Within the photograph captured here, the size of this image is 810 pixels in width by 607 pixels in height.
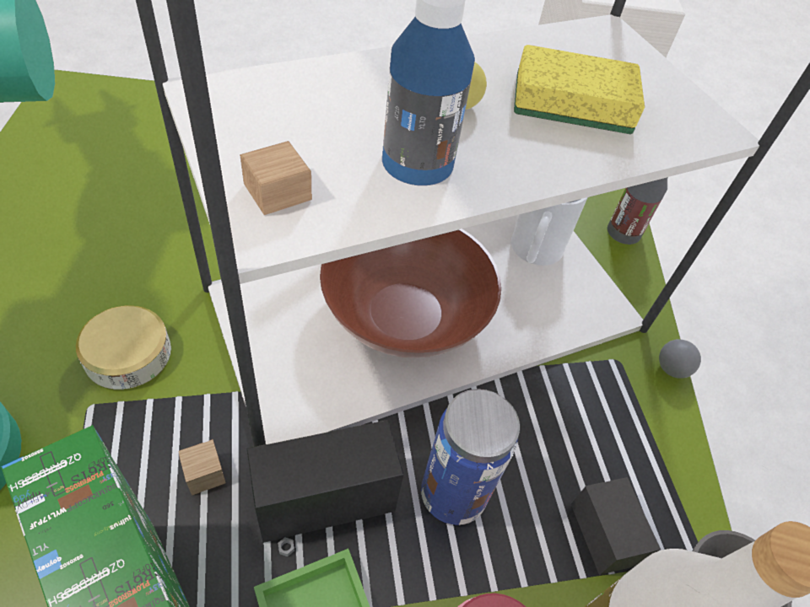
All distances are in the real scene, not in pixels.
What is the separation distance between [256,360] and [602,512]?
366 mm

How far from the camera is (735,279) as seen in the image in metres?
1.691

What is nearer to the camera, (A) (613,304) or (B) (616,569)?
(B) (616,569)

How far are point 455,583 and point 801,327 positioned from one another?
142.2cm

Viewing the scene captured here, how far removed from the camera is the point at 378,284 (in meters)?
0.741

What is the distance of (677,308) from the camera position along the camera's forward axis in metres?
1.608

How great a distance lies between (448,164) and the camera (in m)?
0.470

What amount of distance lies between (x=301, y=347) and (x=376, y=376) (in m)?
0.086

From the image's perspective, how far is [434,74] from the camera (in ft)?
1.324

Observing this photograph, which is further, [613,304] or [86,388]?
[613,304]

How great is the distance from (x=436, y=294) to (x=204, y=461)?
0.311 metres

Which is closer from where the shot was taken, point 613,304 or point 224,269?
point 224,269

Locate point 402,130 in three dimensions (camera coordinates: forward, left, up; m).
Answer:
(0.442, 0.002, 0.119)

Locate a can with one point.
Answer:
(123, 347)

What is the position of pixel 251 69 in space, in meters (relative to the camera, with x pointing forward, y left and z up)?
(0.544, 0.129, 0.197)

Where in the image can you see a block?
(614,525)

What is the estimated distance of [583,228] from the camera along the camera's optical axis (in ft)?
2.808

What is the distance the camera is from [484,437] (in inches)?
19.22

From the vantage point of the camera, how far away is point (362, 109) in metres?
0.525
